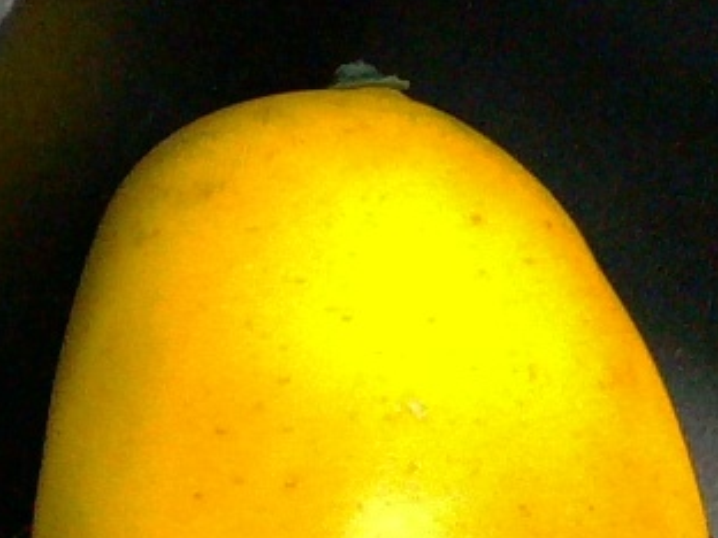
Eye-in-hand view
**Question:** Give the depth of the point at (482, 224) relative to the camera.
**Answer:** 3.0 in

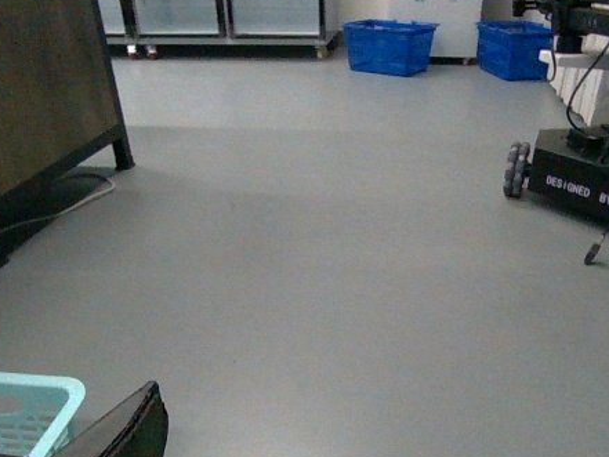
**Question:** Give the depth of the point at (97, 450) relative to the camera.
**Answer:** 3.1 in

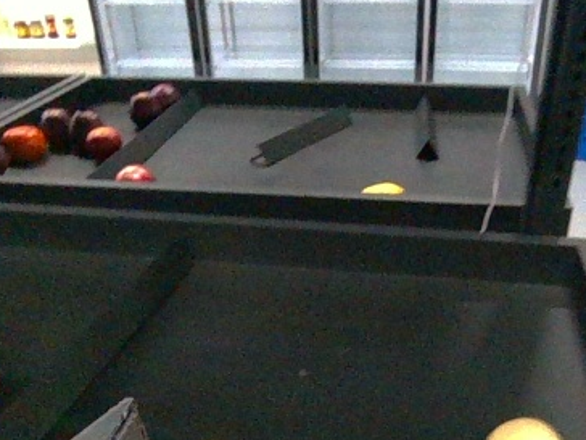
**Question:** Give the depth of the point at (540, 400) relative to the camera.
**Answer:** 27.4 in

